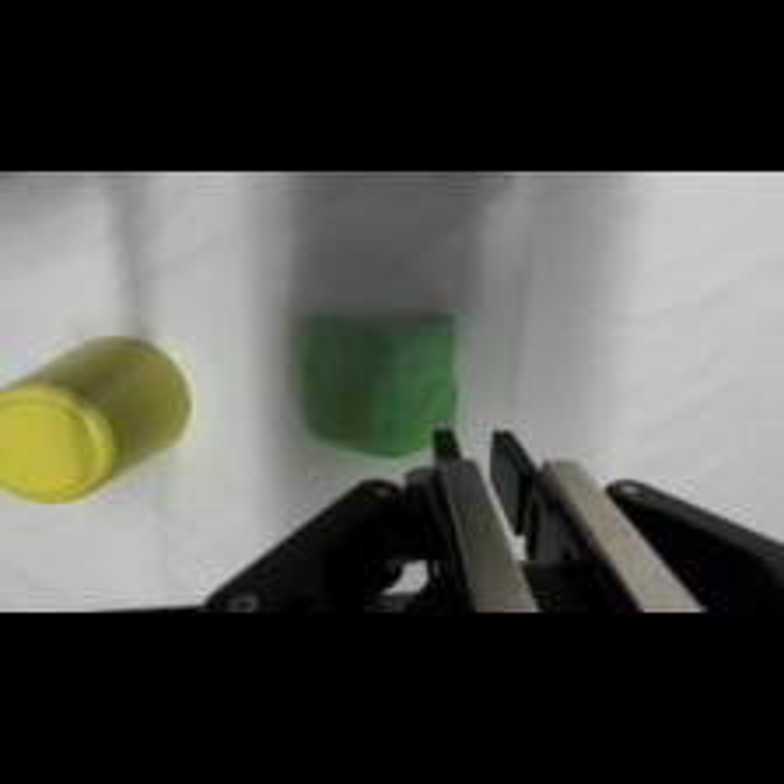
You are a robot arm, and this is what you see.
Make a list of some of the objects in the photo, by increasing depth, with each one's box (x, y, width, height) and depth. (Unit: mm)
yellow plastic cup: [0, 340, 192, 164], 196 mm
green cloth block: [301, 315, 154, 143], 244 mm

